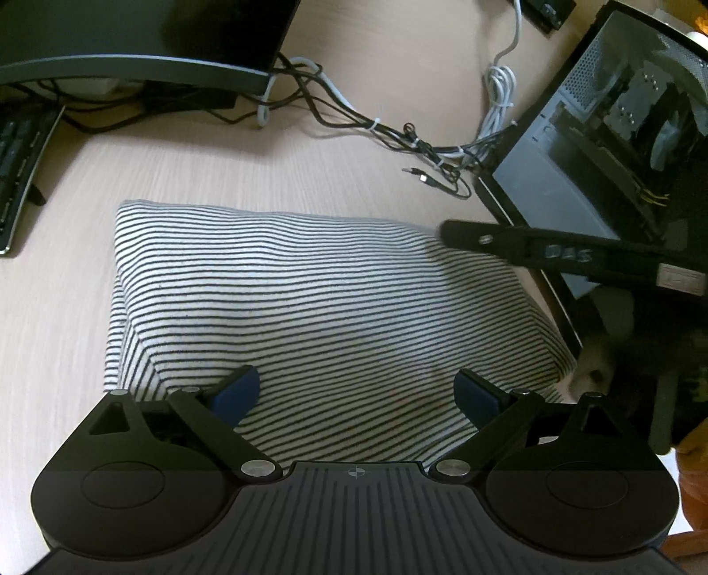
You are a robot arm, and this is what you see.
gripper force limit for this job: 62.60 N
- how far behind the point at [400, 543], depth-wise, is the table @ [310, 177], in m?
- 0.265 m
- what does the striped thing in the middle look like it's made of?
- it looks like it's made of soft fabric.
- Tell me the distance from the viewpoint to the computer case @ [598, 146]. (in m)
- 0.308 m
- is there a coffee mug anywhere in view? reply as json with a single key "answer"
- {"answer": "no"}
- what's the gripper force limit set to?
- 62.60 N
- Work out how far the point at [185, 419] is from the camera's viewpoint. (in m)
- 0.074 m
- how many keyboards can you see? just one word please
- one
